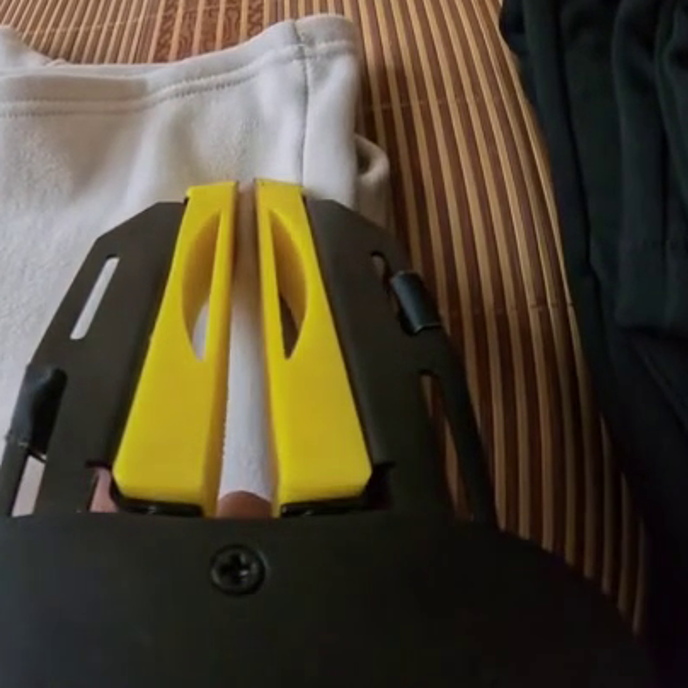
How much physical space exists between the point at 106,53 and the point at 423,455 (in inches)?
8.96

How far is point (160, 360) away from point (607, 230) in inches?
4.19

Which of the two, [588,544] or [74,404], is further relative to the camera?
[588,544]

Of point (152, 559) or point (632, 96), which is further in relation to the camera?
point (632, 96)

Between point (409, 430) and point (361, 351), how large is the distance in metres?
0.016

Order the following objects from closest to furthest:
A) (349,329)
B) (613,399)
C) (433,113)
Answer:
(349,329)
(613,399)
(433,113)

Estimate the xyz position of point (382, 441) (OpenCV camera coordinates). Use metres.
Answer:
(0.006, 0.015, 0.074)

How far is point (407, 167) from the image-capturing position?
6.62 inches

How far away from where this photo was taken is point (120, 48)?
182 mm

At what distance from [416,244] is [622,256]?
75 mm

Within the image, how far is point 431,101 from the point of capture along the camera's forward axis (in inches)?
6.82

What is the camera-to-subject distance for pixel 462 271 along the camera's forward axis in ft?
0.530

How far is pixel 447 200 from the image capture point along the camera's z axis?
166 mm

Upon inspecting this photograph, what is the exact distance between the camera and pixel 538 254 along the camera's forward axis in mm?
162

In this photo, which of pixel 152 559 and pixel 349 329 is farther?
pixel 349 329

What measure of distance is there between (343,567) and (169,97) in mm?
160

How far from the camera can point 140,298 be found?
0.270 feet

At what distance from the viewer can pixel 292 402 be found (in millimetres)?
76

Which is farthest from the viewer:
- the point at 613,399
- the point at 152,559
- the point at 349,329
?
the point at 613,399

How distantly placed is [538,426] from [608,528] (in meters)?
0.045

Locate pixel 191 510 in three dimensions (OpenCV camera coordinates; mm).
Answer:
(-20, 24, 64)

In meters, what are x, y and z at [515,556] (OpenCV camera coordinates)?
(0.022, 0.028, 0.059)

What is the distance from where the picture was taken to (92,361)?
72mm
